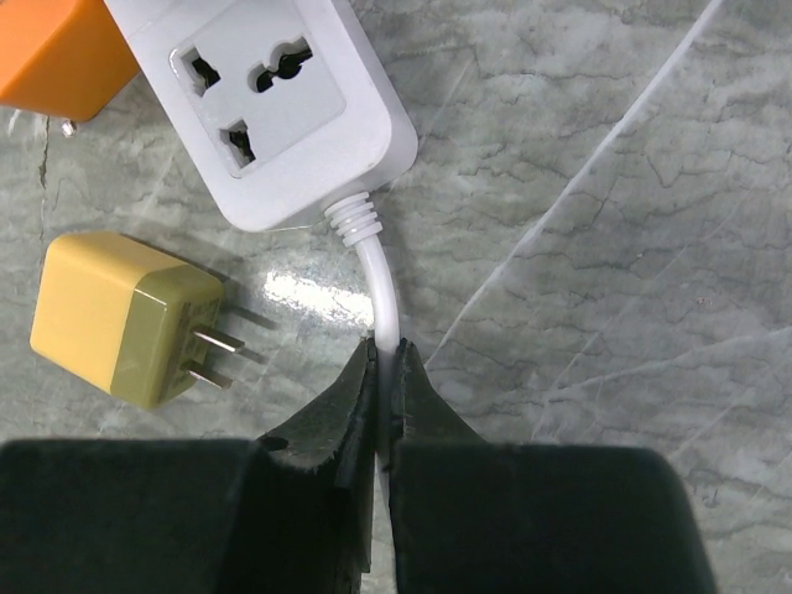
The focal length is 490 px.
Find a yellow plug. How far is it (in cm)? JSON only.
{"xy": [125, 318], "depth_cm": 13.6}
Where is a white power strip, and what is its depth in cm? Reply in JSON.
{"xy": [276, 93], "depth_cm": 11.1}
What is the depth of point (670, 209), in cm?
13.0
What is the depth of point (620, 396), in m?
0.142
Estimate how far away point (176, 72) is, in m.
0.115
